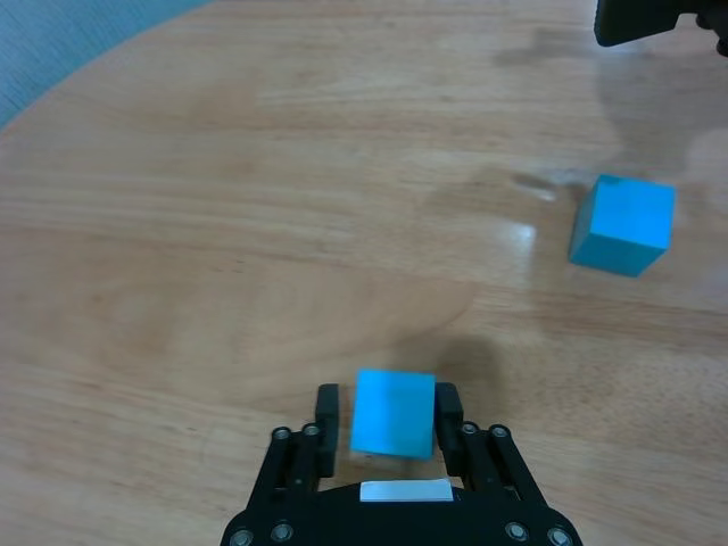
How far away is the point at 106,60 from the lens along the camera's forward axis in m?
0.314

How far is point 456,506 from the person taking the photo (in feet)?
0.349

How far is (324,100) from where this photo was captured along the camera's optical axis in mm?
270

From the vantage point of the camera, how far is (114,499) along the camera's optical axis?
0.651ft

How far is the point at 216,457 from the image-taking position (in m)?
0.199

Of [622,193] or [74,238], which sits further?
[74,238]

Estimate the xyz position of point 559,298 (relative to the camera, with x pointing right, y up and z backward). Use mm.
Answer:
(92, -10, -205)

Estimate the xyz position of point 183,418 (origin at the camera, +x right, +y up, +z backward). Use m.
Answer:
(-0.082, -0.066, -0.208)

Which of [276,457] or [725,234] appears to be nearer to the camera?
[276,457]

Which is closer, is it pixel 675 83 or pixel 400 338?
pixel 400 338

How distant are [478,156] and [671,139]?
0.321ft

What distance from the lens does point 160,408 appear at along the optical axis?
21.1 cm

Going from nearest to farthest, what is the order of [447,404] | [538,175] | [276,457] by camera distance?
[276,457] → [447,404] → [538,175]

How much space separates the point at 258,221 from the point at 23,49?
225 mm

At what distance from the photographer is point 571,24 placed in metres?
0.266

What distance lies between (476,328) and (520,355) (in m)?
0.022

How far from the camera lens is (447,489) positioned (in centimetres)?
11.1

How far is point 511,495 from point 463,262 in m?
0.118

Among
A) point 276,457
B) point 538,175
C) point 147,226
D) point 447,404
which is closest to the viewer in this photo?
point 276,457

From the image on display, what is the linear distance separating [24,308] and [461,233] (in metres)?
0.240

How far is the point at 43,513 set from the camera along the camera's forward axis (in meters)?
0.200

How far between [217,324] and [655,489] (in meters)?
0.202

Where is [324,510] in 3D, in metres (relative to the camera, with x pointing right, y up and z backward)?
(-0.008, -0.056, -0.107)
